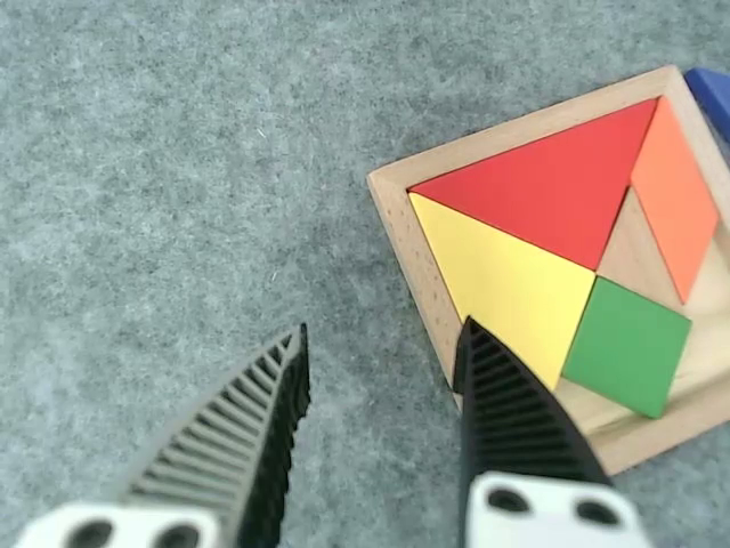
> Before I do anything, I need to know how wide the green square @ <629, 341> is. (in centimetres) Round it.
3 cm
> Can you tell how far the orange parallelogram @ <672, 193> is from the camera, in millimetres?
168 mm
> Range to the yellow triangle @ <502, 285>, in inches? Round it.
6 in
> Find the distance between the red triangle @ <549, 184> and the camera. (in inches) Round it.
7 in
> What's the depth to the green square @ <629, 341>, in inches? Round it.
6 in
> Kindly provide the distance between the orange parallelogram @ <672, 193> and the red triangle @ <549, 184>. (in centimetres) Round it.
4 cm
